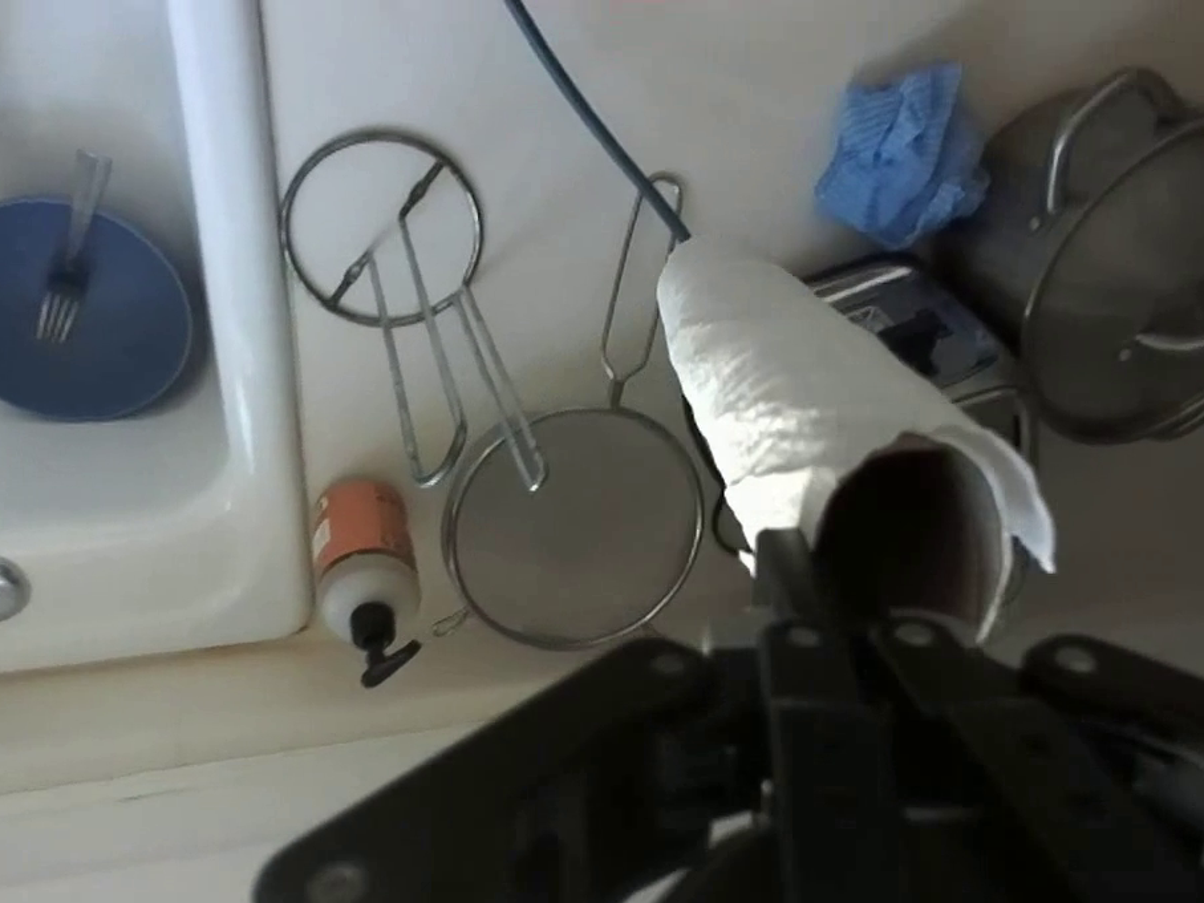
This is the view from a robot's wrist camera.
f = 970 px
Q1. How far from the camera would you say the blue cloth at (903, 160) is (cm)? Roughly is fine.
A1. 64 centimetres

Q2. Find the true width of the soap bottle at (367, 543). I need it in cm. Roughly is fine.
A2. 6 centimetres

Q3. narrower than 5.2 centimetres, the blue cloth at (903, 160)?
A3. no

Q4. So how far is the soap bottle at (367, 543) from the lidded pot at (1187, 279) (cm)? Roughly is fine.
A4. 59 centimetres

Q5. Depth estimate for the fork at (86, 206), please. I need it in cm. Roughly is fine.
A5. 66 centimetres

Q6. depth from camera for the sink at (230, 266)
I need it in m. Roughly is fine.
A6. 0.59 metres

